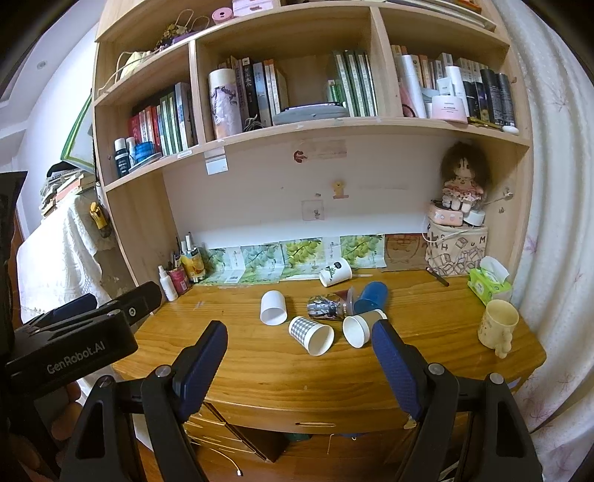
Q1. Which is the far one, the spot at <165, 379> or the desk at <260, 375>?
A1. the desk at <260, 375>

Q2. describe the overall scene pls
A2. A wooden desk with a bookshelf above it stands beside a pale curtain, and several cups are scattered on the desktop, some tipped over. Books and bottles fill the shelves, and a doll sits at the right side. Black gripper arms with dark blue pads reach in from the bottom of the view.

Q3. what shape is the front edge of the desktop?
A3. Curved, bowing outward

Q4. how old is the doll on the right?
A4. Can't tell the doll's age from a photo.

